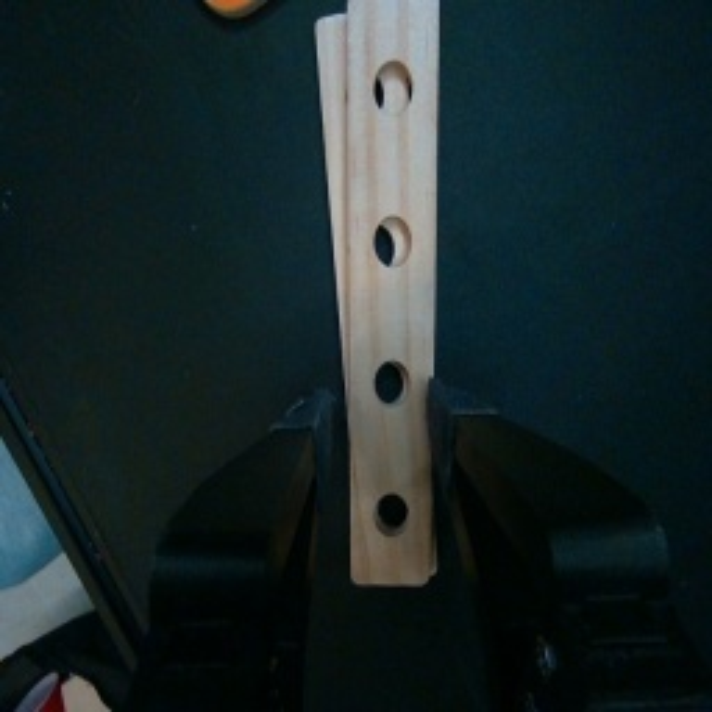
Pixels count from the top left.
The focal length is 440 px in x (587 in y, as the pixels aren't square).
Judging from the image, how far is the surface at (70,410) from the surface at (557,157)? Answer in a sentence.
My estimate is 18.7 cm.
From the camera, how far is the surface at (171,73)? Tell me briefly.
Depth: 14.9 cm.
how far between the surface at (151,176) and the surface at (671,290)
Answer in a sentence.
I get 18.3 cm.
